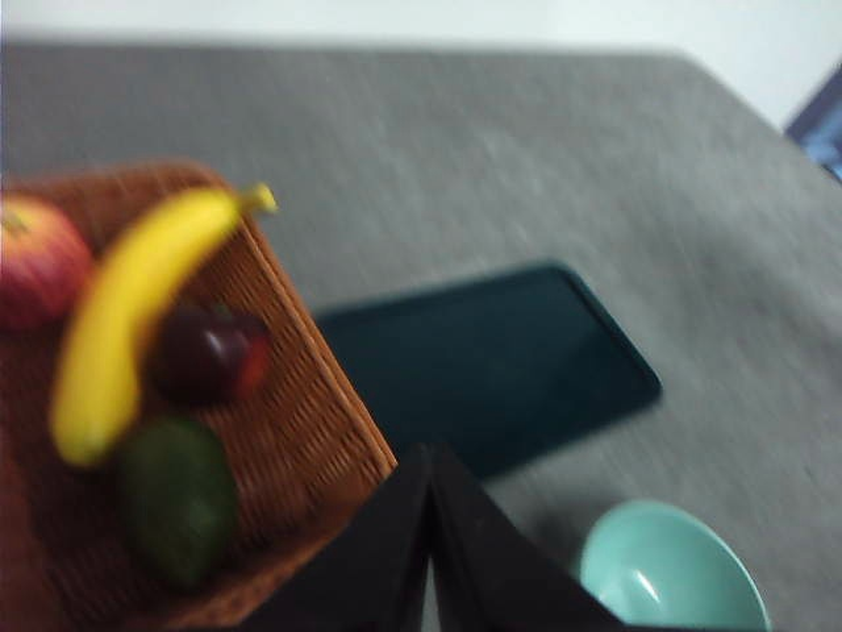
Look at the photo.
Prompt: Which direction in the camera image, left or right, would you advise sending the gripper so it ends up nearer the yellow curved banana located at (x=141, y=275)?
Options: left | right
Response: left

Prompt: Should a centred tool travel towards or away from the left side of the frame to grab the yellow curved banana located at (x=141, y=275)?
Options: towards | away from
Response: towards

